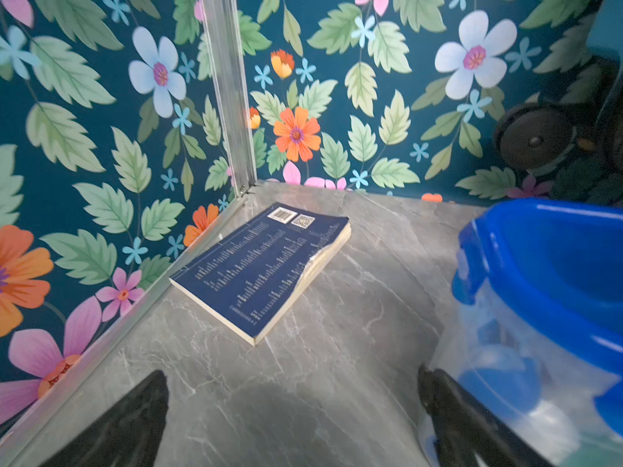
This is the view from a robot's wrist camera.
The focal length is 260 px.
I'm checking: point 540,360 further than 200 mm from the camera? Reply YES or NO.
NO
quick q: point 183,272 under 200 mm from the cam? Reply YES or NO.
NO
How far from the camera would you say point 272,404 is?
194 mm
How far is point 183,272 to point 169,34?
281 mm
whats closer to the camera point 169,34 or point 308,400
Point 308,400
